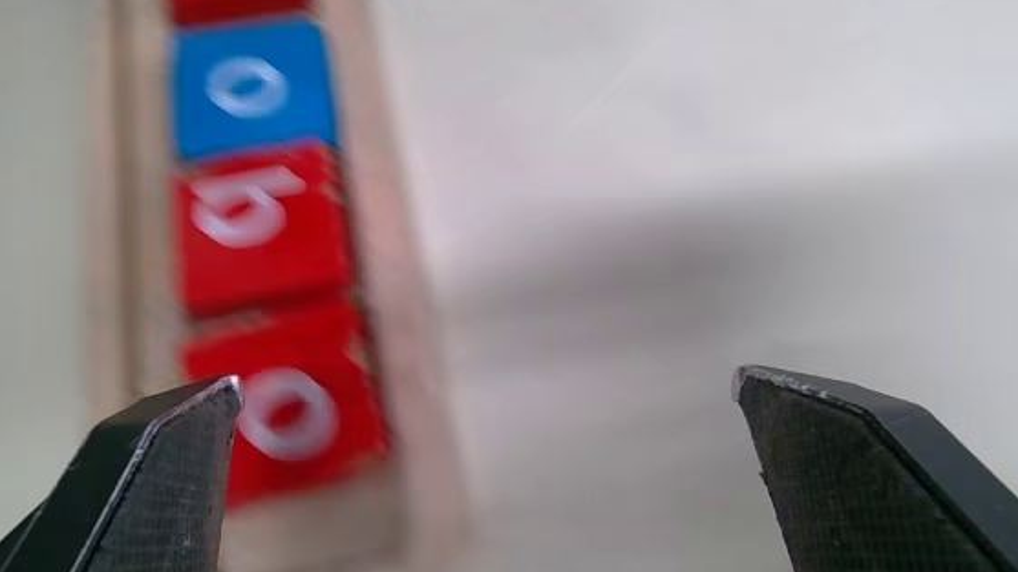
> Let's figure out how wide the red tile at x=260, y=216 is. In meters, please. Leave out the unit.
0.030
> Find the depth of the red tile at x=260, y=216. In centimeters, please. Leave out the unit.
13.2
